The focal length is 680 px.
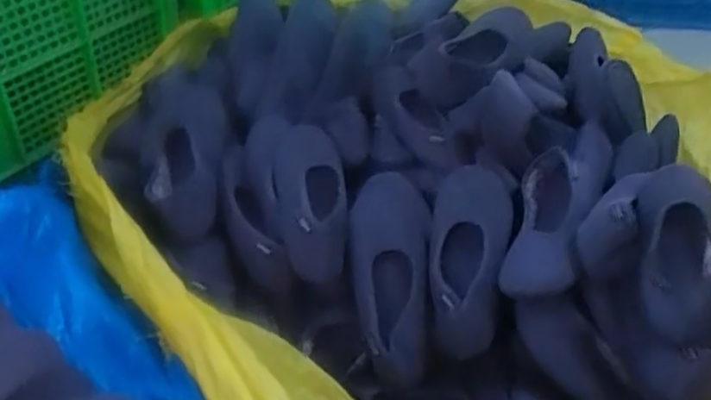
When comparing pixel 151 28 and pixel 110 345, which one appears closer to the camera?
pixel 110 345

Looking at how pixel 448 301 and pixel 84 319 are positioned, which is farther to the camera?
pixel 448 301

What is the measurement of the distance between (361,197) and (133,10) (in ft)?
1.685

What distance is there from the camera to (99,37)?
1093 mm

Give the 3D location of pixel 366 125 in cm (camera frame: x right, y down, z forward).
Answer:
(1.7, -11.6, 106.0)

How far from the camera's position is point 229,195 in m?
0.985

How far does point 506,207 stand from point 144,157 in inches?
23.93

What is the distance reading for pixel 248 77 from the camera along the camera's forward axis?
1219 mm

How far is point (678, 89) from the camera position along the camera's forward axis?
55.25 inches

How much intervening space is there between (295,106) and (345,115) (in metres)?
0.087

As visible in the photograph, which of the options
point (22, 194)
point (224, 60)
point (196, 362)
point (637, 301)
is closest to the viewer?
point (196, 362)

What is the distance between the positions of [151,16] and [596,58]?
31.52 inches

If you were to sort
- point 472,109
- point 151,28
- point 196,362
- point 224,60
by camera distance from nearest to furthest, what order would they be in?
point 196,362 < point 472,109 < point 151,28 < point 224,60

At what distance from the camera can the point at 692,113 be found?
1.360 meters

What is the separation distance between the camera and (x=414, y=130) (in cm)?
105.0

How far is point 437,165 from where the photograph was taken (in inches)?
40.84

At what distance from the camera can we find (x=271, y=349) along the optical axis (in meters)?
0.846

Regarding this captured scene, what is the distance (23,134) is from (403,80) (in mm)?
603

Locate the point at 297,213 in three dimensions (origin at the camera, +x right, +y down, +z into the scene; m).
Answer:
(-0.079, 0.018, 0.919)

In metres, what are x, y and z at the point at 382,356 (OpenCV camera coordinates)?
(0.034, 0.196, 0.853)

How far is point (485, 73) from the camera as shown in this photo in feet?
3.367

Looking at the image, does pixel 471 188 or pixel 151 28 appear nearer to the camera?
pixel 471 188

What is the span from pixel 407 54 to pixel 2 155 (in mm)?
665
